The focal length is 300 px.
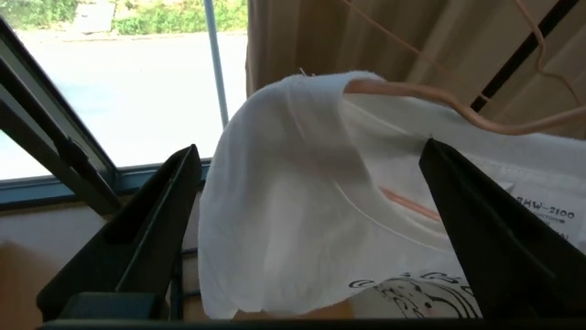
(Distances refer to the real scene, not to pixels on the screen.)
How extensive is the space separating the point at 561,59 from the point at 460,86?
15.8 cm

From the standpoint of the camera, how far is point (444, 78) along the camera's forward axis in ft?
1.848

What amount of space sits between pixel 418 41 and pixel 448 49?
0.190 feet

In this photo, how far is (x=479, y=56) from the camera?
0.524m

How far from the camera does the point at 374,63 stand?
541 mm

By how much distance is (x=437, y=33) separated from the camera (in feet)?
1.615

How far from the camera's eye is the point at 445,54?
523 mm

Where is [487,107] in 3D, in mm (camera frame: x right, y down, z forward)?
(416, -122, 619)

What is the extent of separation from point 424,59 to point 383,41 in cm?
8.9

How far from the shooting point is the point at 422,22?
1.567 feet

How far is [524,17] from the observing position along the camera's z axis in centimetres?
47.0

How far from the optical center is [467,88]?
0.582 m

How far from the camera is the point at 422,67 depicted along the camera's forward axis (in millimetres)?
541

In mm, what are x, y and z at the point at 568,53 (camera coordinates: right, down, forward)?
(478, -192, 505)

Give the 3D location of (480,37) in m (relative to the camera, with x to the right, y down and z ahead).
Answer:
(0.322, -0.217, 0.497)
